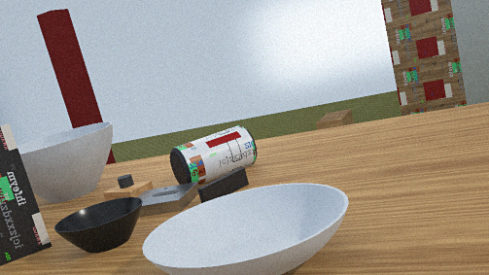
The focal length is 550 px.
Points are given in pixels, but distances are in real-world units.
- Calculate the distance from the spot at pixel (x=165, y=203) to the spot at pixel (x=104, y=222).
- ~8.4 centimeters
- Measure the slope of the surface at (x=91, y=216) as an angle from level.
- ~58°
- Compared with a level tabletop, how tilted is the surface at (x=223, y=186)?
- ~89°
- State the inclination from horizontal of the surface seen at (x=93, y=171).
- ~53°
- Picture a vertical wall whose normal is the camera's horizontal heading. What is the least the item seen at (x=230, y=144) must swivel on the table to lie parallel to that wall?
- ~29°
